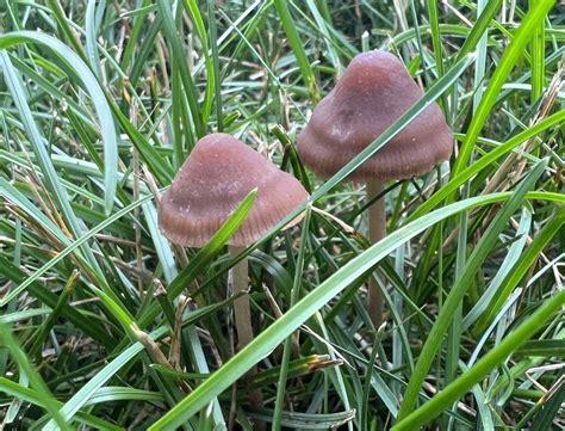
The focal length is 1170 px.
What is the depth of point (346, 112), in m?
0.182
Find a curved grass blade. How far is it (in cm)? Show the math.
Location: (463, 289)
Edge pixels: (398, 418), (541, 160)
Size in the image = sqrt((541 - 398)^2 + (418 - 160)^2) = 295 px
True size ≈ 3.9 cm
Depth = focal length * true size / size in the image = 1170 * 3.9 / 295 = 15.5 cm
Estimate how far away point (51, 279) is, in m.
0.191
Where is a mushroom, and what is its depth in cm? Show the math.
Location: (361, 124)
Edge pixels: (373, 50), (376, 322)
Size in the image = sqrt((376 - 373)^2 + (322 - 50)^2) = 272 px
True size ≈ 4.2 cm
Depth = focal length * true size / size in the image = 1170 * 4.2 / 272 = 18.1 cm
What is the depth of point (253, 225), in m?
0.165
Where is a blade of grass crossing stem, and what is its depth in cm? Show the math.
Location: (306, 311)
Edge pixels: (149, 429), (507, 192)
Size in the image = sqrt((507 - 149)^2 + (429 - 192)^2) = 429 px
True size ≈ 5.1 cm
Depth = focal length * true size / size in the image = 1170 * 5.1 / 429 = 13.9 cm
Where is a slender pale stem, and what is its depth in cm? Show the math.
Location: (246, 325)
Edge pixels: (234, 246), (258, 430)
Size in the image = sqrt((258 - 234)^2 + (430 - 246)^2) = 186 px
True size ≈ 2.8 cm
Depth = focal length * true size / size in the image = 1170 * 2.8 / 186 = 17.6 cm
